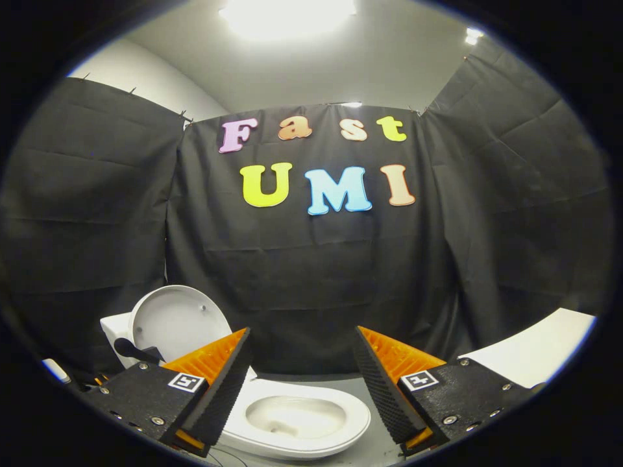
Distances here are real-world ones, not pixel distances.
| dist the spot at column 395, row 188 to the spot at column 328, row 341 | 112 centimetres |
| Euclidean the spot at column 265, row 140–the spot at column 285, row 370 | 178 centimetres |
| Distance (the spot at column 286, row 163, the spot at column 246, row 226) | 51 centimetres |
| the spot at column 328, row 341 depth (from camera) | 108 centimetres |
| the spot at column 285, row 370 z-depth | 109 centimetres |
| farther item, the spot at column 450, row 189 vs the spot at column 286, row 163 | the spot at column 286, row 163 |
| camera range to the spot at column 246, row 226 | 117 centimetres |
